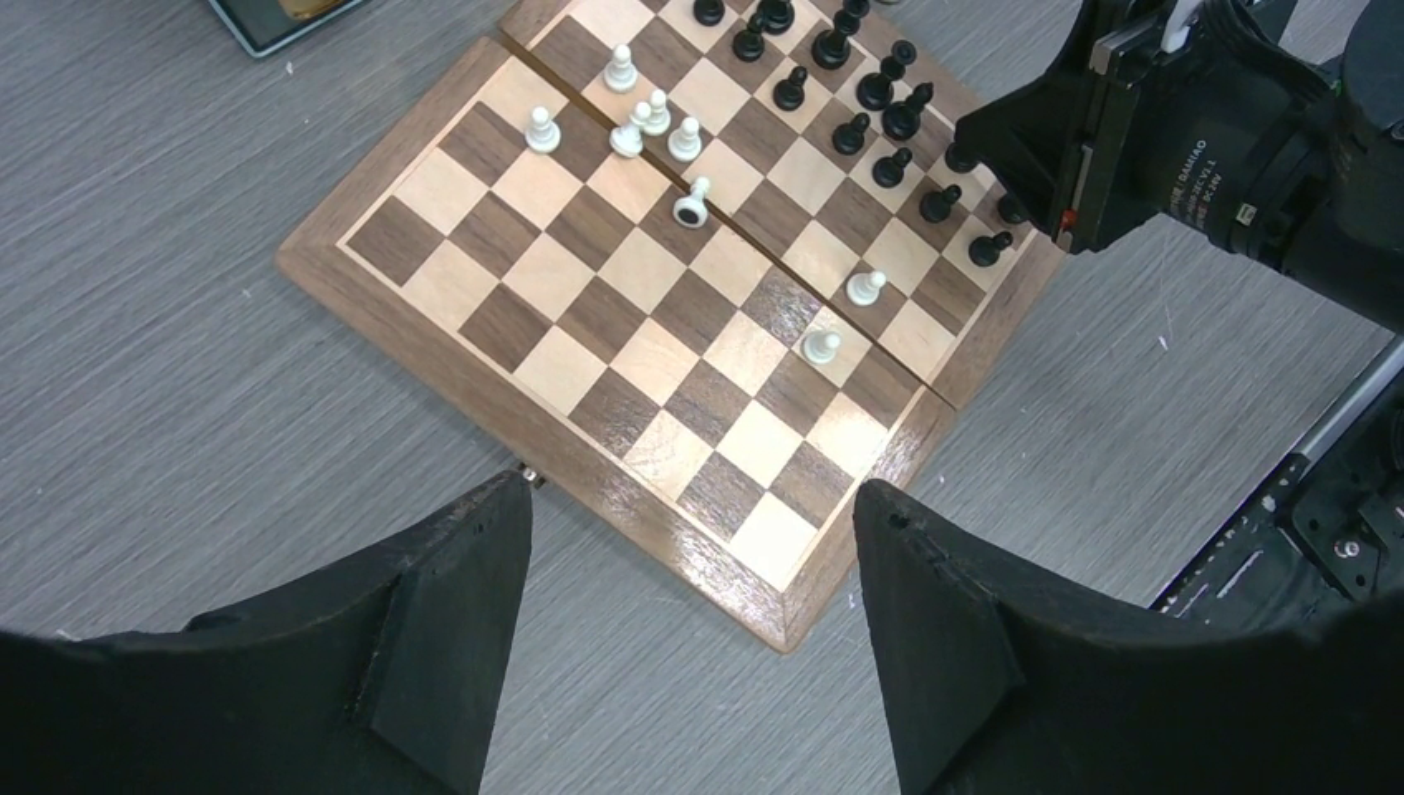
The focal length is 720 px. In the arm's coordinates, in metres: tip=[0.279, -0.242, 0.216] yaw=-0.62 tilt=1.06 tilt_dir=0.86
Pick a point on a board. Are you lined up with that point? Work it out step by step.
Board: pixel (601, 327)
Going straight down, the gripper lands at: (634, 511)
Offset right in the picture: about -0.016 m
Offset up in the picture: about 0.083 m
Picture right, in the arm's axes = (cos(yaw), sin(yaw)) = (cos(-0.62), sin(-0.62)) = (0.814, -0.581)
Picture up, in the arm's axes = (-sin(yaw), cos(yaw)) = (0.581, 0.814)
Move = offset right * picture right + offset up * picture up = -0.016 * (0.814, -0.581) + 0.083 * (0.581, 0.814) = (0.035, 0.077) m
Goal = tip + move = (0.279, -0.242) + (0.035, 0.077) = (0.314, -0.165) m
Length of the move = sqrt(0.035^2 + 0.077^2) = 0.085 m
Lined up (within 0.02 m)? 0.085 >= 0.02, so no
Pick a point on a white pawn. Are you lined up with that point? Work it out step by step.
White pawn: pixel (621, 75)
Going straight down, the gripper lands at: (634, 511)
Offset right in the picture: about -0.010 m
Offset up in the picture: about 0.200 m
Picture right, in the arm's axes = (cos(yaw), sin(yaw)) = (cos(-0.62), sin(-0.62)) = (0.814, -0.581)
Picture up, in the arm's axes = (-sin(yaw), cos(yaw)) = (0.581, 0.814)
Move = offset right * picture right + offset up * picture up = -0.010 * (0.814, -0.581) + 0.200 * (0.581, 0.814) = (0.108, 0.169) m
Goal = tip + move = (0.279, -0.242) + (0.108, 0.169) = (0.387, -0.073) m
Length of the move = sqrt(0.108^2 + 0.169^2) = 0.201 m
Lined up (within 0.02 m)? 0.201 >= 0.02, so no
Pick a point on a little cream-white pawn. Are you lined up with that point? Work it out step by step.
Little cream-white pawn: pixel (543, 131)
Going straight down, the gripper lands at: (634, 511)
Offset right in the picture: about -0.045 m
Offset up in the picture: about 0.168 m
Picture right, in the arm's axes = (cos(yaw), sin(yaw)) = (cos(-0.62), sin(-0.62)) = (0.814, -0.581)
Picture up, in the arm's axes = (-sin(yaw), cos(yaw)) = (0.581, 0.814)
Move = offset right * picture right + offset up * picture up = -0.045 * (0.814, -0.581) + 0.168 * (0.581, 0.814) = (0.061, 0.163) m
Goal = tip + move = (0.279, -0.242) + (0.061, 0.163) = (0.340, -0.079) m
Length of the move = sqrt(0.061^2 + 0.163^2) = 0.174 m
Lined up (within 0.02 m)? 0.174 >= 0.02, so no
